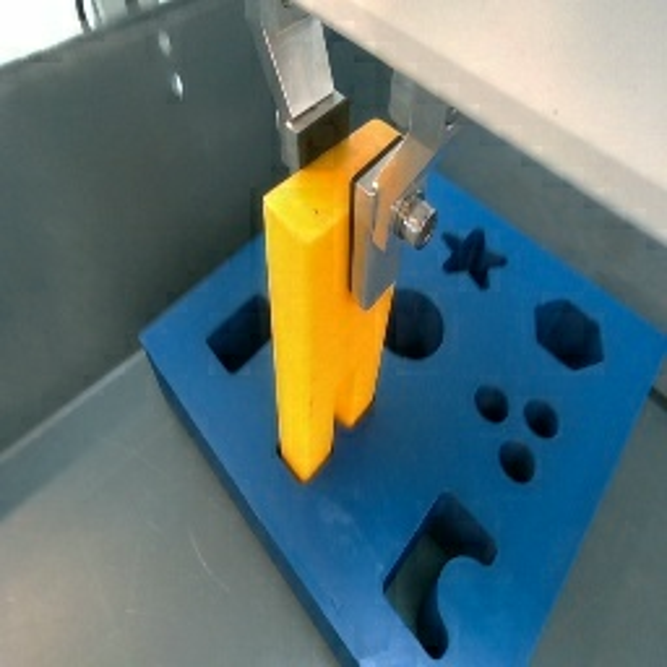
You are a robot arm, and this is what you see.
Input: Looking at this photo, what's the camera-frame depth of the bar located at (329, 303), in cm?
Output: Estimated at 14.0 cm.
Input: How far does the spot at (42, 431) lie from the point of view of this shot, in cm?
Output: The depth is 26.7 cm.
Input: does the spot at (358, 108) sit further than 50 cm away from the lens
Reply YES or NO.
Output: NO.
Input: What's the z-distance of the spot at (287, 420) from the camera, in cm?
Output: The depth is 18.2 cm.
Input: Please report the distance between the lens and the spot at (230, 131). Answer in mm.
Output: About 294 mm.
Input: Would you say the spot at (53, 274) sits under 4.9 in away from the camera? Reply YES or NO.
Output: NO.
